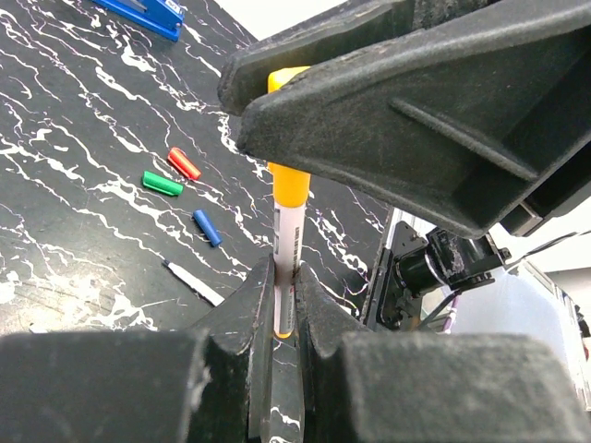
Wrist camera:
distance camera the surface at (79,390)

Close to 31 mm.

Tell me if the surface at (565,67) is beyond 37 mm from the camera. Answer yes or no.

Yes.

Estimate the distance that separates the surface at (565,67) and the surface at (529,175).

~28 mm

Say how far the surface at (79,390) is from the surface at (245,106).

Just about 78 mm.

